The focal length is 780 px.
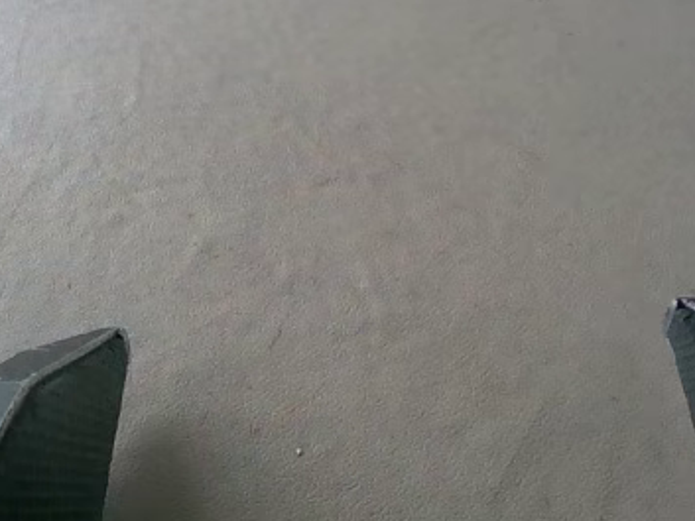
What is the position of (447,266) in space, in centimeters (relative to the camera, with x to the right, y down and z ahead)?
(1.7, 0.1, 13.0)

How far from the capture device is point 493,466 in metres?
0.104

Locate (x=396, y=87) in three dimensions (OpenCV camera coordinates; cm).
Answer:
(1.0, -3.6, 16.6)

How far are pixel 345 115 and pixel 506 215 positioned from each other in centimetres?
4.0

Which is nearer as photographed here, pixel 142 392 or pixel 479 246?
pixel 142 392

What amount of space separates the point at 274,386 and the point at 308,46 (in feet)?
0.299

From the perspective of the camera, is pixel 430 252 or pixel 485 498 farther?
pixel 430 252

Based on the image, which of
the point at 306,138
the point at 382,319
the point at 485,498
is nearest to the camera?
the point at 485,498

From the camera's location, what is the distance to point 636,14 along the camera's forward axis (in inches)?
7.76

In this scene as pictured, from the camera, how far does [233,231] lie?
13.2 centimetres

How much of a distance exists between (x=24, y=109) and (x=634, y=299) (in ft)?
0.383

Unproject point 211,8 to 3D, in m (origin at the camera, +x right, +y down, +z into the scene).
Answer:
(-0.031, -0.058, 0.182)

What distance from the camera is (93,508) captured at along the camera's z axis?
81 millimetres

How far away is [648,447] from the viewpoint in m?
0.107

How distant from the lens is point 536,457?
0.345ft

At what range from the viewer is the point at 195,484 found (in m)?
0.099

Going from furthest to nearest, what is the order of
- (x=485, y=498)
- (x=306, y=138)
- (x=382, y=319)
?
(x=306, y=138), (x=382, y=319), (x=485, y=498)

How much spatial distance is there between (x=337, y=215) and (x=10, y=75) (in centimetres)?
7.5

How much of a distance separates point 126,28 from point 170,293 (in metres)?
0.079

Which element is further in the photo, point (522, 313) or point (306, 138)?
point (306, 138)

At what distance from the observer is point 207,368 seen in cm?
11.2

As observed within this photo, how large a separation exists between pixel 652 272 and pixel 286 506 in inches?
2.93

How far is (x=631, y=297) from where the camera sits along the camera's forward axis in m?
0.127
